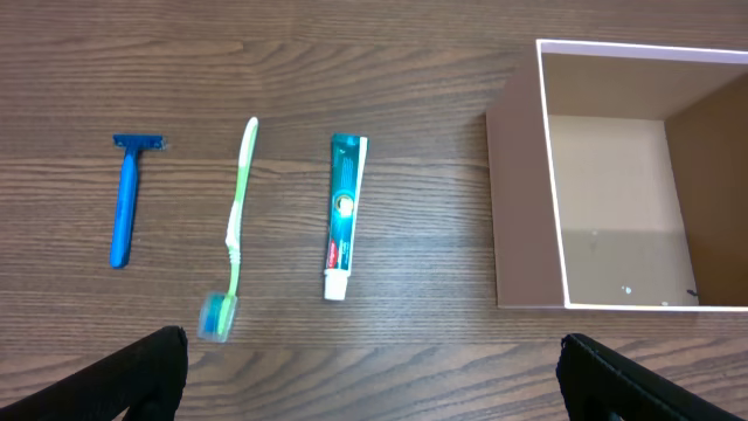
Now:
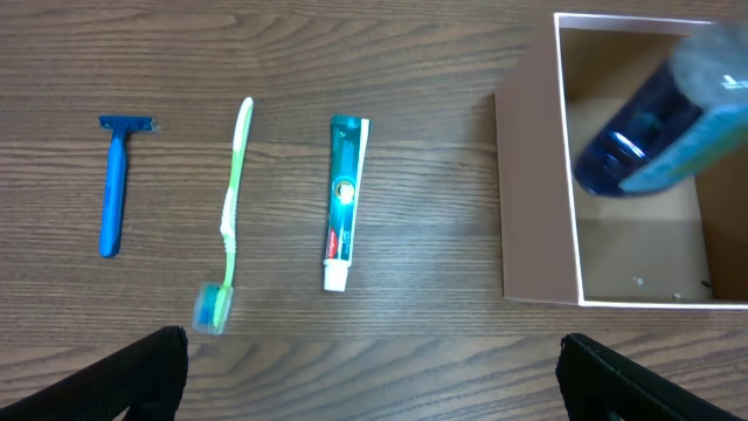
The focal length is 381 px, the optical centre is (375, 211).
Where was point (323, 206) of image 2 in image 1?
[323, 219]
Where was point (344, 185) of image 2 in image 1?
[343, 199]
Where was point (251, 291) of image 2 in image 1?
[255, 301]
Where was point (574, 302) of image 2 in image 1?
[561, 305]
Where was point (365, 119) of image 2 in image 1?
[363, 138]
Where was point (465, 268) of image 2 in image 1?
[460, 278]
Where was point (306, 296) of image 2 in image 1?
[307, 305]
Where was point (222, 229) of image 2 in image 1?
[227, 241]
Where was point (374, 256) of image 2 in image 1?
[372, 267]
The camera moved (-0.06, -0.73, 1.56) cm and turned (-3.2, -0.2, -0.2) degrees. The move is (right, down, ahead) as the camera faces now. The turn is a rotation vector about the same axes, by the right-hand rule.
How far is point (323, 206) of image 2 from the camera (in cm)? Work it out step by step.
Same point in image 1: (323, 219)
Lens distortion: small
Without the rotation = (323, 219) rotated by (3.2, 0.2, 0.2) degrees = (324, 198)
Parallax in y = 198 - 206 = -8 px, too small to triangulate
Estimated depth ≈ 31.1 cm
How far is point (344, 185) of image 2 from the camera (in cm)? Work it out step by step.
Same point in image 1: (343, 199)
Lens distortion: small
Without the rotation = (343, 199) rotated by (3.2, 0.2, 0.2) degrees = (344, 178)
Parallax in y = 178 - 185 = -7 px, too small to triangulate
Estimated depth ≈ 29.9 cm
